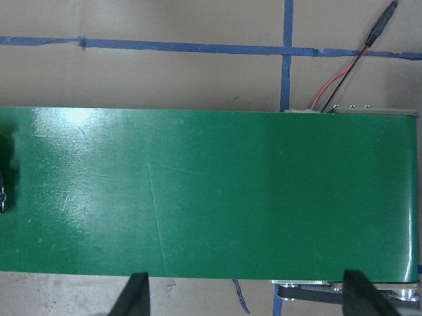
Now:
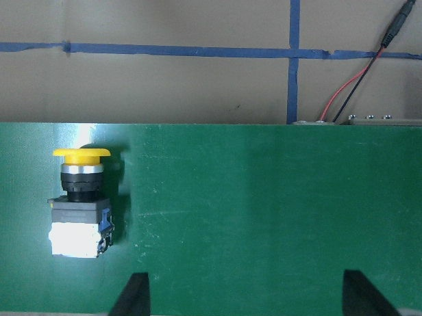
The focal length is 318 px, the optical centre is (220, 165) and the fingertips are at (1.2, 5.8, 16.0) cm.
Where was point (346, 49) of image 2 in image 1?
[334, 48]
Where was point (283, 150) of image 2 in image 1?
[276, 134]
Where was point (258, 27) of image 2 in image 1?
[255, 27]
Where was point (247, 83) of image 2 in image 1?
[245, 77]
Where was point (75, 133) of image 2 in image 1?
[93, 116]
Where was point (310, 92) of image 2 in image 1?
[301, 86]
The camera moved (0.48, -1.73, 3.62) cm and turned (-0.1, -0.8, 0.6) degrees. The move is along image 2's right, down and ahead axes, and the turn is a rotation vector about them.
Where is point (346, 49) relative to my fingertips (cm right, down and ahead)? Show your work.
Match in image 1: (334, 48)
Lens distortion: small
Without the rotation = (334, 48) rotated by (0.1, 0.8, -0.6) degrees = (338, 46)
Parallax in x = 338 - 346 = -8 px, too small to triangulate
Depth by eye: about 32.5 cm
Right of the camera = (x - centre x) * depth / focal length = (346 - 220) * 32.5 / 318 = 12.9 cm
Down from the camera = (y - centre y) * depth / focal length = (49 - 165) * 32.5 / 318 = -11.9 cm
From the fingertips = (right, down, depth) - fingertips = (12.9, -11.9, 32.5) - (1.2, 5.8, 16.0) = (11.7, -17.7, 16.5) cm
If I closed now, would that point be between the fingertips? no
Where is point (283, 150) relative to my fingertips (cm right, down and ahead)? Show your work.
Match in image 1: (276, 134)
Lens distortion: small
Without the rotation = (276, 134) rotated by (0.1, 0.8, -0.6) degrees = (280, 133)
Parallax in y = 133 - 150 = -17 px
Pixels from centre = 133 - 165 = -32 px
Depth = (focal length * move down - pixels from centre * move ahead) / parallax = (318 * (-1.73) - (-32) * 3.62) / (-17) = (-550.14 - (-115.84)) / (-17) = -434.3 / (-17) = 25.5 cm
Right of the camera = (x - centre x) * depth / focal length = (283 - 220) * 25.5 / 318 = 5.1 cm
Down from the camera = (y - centre y) * depth / focal length = (150 - 165) * 25.5 / 318 = -1.2 cm
From the fingertips = (right, down, depth) - fingertips = (5.1, -1.2, 25.5) - (1.2, 5.8, 16.0) = (3.9, -7.0, 9.5) cm
If I closed now, would that point be between the fingertips? no
